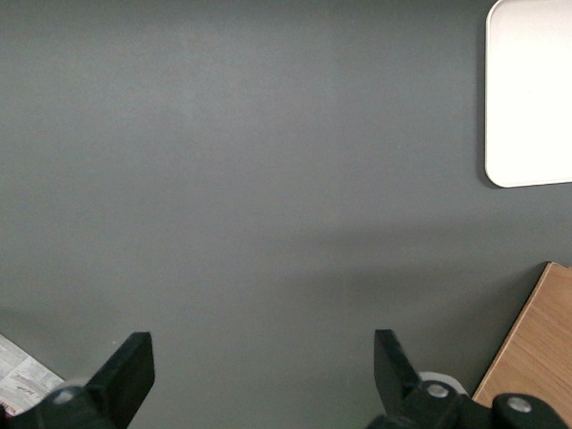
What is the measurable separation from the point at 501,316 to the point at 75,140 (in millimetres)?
712

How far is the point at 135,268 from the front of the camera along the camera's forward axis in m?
0.591

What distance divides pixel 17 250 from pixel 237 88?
42.2 centimetres

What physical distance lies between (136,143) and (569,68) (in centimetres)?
63.0

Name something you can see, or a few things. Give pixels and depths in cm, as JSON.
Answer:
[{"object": "tray", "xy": [545, 85], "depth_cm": 53.5}, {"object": "cabinet", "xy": [549, 364], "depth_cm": 51.8}]

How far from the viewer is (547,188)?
0.565 meters

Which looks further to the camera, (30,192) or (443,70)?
(30,192)

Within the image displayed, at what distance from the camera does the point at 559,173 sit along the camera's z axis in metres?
0.560

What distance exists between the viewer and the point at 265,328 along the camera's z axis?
0.612 meters

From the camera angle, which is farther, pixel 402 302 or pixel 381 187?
pixel 402 302

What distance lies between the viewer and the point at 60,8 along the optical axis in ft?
1.695

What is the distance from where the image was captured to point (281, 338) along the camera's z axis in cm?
61.5

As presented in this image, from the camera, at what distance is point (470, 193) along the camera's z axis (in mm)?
567

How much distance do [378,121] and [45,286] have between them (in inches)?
22.57

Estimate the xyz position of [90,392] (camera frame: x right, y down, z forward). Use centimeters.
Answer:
(-5.7, 5.2, 11.1)

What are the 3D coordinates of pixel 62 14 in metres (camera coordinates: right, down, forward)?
(-0.306, -0.275, 0.518)

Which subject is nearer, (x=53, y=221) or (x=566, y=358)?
(x=566, y=358)

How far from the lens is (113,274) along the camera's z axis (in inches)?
23.35
